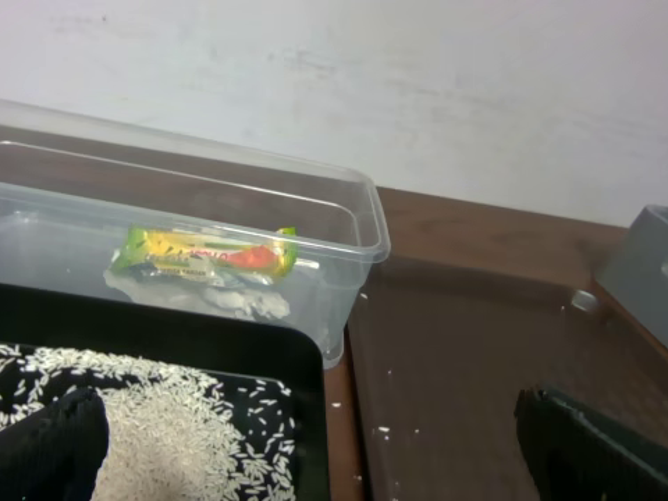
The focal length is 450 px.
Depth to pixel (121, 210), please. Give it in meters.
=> It's roughly 0.250 m from the lens.
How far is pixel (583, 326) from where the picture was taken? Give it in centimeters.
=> That's 46.5 cm.
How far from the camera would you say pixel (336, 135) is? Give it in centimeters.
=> The depth is 59.6 cm.
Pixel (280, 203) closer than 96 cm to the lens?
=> Yes
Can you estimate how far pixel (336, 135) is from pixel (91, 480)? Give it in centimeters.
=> That's roughly 54.8 cm.
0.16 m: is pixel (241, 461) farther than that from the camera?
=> Yes
